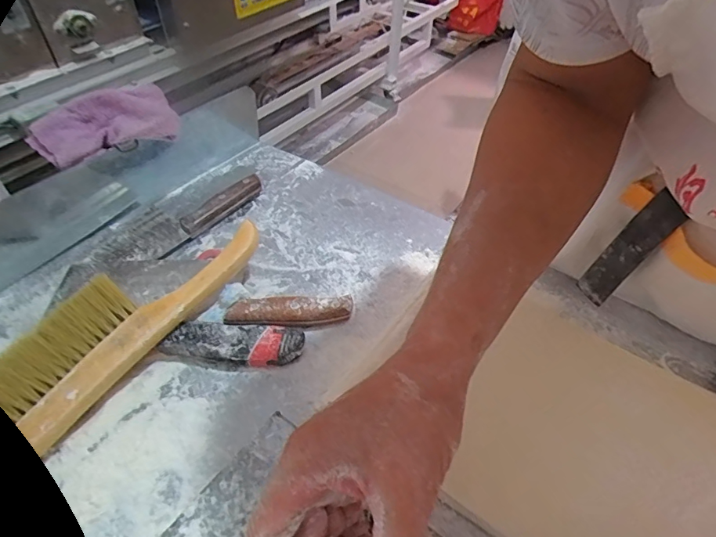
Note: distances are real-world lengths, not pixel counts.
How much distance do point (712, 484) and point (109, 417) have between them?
0.486 meters

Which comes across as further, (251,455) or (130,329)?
(130,329)

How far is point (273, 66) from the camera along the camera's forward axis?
2.269m

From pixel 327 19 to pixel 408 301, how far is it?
6.347 ft

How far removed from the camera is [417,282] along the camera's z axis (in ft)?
1.637

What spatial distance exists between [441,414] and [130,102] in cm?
50.0

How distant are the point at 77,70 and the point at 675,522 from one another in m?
1.376

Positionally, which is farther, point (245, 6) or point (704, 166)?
point (245, 6)

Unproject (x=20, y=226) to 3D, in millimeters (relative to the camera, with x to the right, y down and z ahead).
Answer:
(-377, -47, 503)

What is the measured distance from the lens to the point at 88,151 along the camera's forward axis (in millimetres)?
494

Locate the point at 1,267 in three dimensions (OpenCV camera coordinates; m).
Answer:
(-0.383, -0.001, 0.482)

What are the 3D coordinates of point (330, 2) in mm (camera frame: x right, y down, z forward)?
(-121, -1158, 1959)

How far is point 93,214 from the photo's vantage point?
21.39 inches

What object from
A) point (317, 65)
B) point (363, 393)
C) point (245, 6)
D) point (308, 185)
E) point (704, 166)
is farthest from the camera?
point (317, 65)

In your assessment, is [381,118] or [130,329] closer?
[130,329]

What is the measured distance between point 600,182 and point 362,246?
276 millimetres

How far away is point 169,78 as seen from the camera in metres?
1.417

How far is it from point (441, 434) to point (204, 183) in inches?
20.23

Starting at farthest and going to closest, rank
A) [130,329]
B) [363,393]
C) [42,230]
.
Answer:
[42,230] > [130,329] > [363,393]

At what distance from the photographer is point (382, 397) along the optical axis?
237 millimetres

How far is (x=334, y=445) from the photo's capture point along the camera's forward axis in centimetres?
22.4

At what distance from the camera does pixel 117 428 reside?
0.375m

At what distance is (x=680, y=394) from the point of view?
41.2cm
